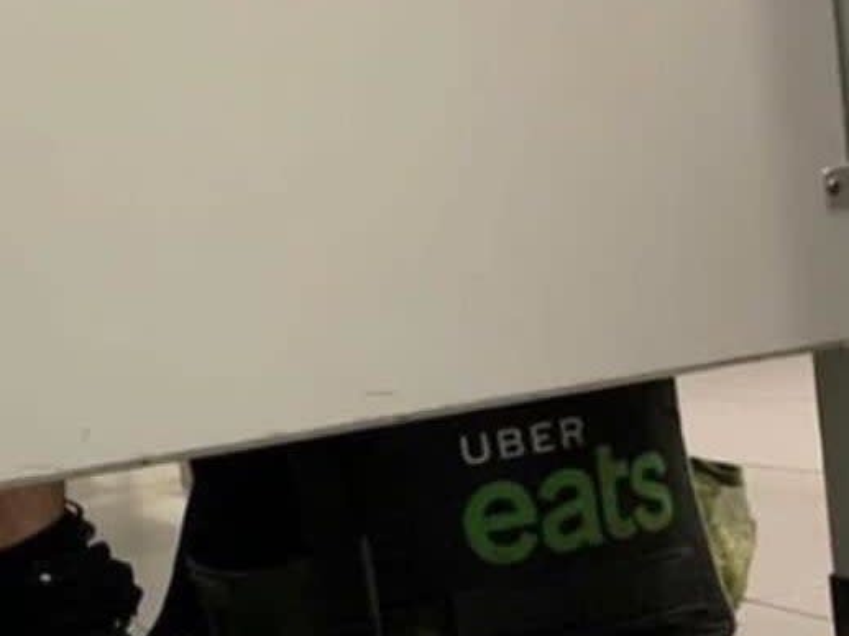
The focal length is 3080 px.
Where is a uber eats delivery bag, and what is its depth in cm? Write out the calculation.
Pixel: (452, 554)
Endpoints: (171, 589), (703, 530)
Span in the image = √((703 - 171)² + (589 - 530)²) = 535 px
True span ≈ 52.0 cm
Distance from the camera = focal length × true span / span in the image = 3080 × 52.0 / 535 = 299.4 cm
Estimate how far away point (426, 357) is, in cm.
261.3
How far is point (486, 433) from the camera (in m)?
2.96
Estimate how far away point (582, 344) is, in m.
2.65
